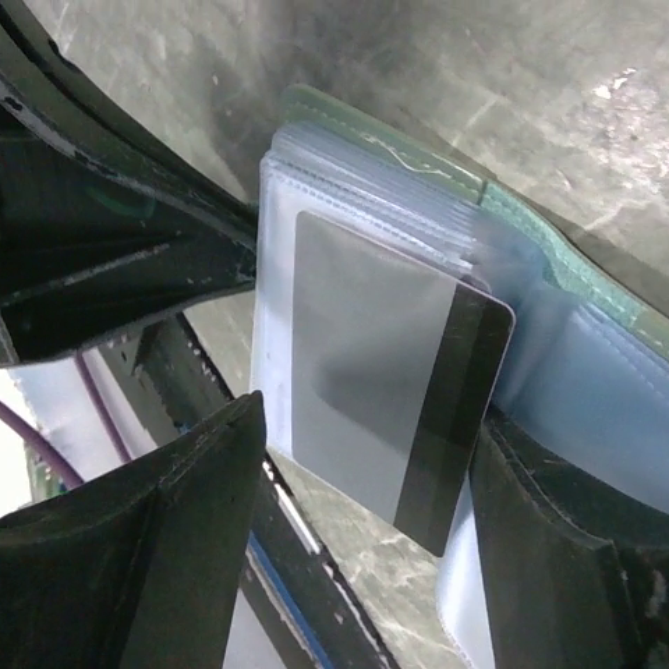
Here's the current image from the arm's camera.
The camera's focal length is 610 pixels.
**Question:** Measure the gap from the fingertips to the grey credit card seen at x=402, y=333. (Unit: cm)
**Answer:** about 2.8 cm

